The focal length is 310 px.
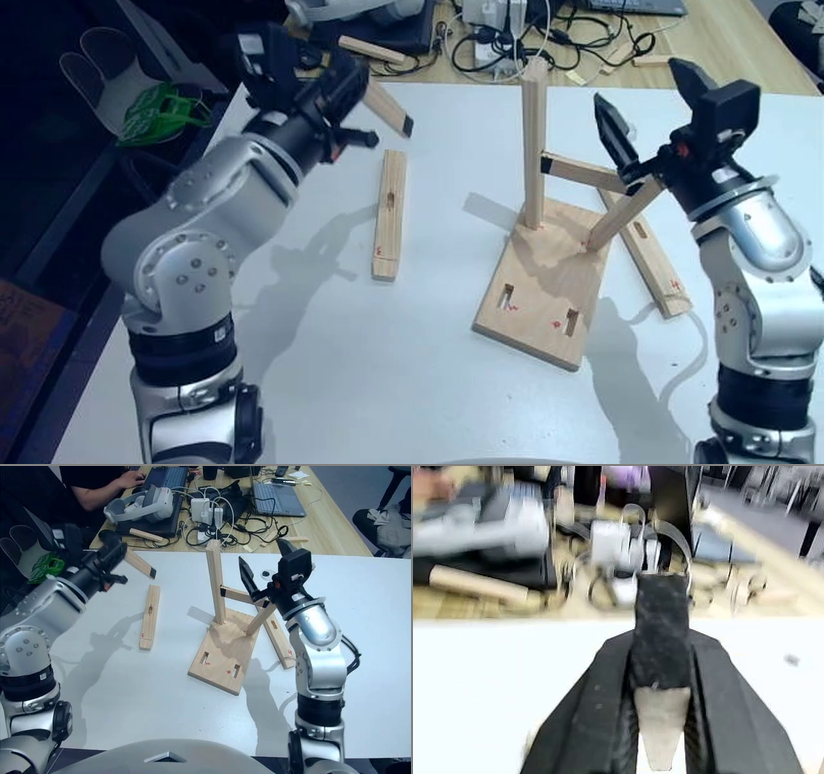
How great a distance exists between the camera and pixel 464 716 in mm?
344

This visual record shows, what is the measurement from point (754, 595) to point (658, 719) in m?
0.71

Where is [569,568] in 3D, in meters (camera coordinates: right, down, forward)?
(-0.101, -0.109, 0.682)

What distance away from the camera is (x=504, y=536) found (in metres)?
0.53

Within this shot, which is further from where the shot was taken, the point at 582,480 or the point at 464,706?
the point at 582,480

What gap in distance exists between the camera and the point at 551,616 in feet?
1.72

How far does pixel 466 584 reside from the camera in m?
0.52

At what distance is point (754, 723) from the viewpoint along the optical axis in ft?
0.19

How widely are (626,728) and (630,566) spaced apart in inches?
21.78

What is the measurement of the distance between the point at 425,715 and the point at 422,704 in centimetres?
1.7

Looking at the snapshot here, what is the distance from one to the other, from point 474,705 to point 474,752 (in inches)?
2.34

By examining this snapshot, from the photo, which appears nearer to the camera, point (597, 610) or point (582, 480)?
point (597, 610)

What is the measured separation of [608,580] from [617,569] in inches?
1.11

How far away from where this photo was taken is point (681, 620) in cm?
7.1

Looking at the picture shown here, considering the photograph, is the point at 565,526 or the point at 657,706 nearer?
the point at 657,706

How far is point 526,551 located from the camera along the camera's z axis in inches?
22.02

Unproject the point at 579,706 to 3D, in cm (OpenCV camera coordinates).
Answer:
(-0.8, 1.8, 6.5)

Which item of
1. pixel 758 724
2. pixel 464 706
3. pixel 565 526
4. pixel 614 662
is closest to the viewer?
pixel 758 724

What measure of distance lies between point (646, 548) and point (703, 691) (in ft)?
1.88

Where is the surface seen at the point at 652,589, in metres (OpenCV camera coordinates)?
(0.009, -0.008, 0.077)

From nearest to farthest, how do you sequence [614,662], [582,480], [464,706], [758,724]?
[758,724], [614,662], [464,706], [582,480]

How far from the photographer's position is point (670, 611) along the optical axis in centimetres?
7.3

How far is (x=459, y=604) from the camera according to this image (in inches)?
20.28
